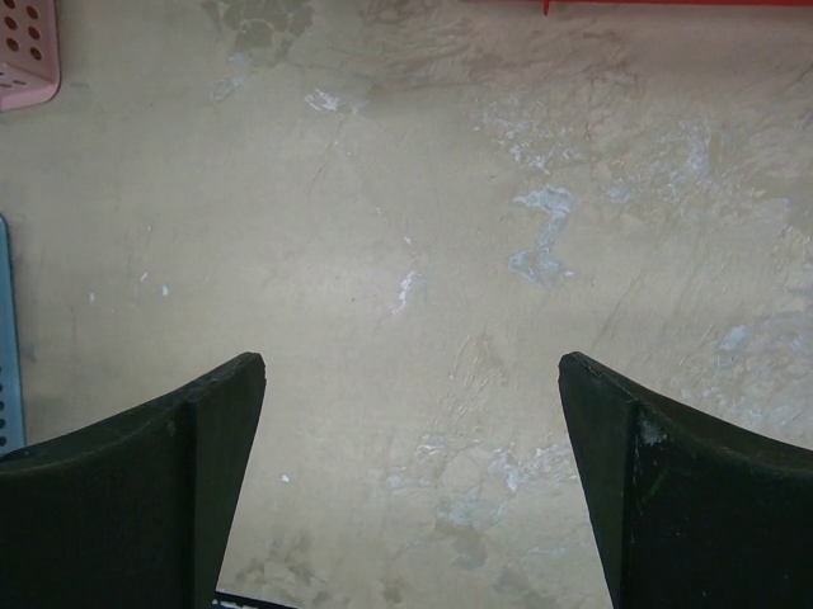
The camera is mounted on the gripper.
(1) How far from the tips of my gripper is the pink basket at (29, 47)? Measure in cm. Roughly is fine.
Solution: 41
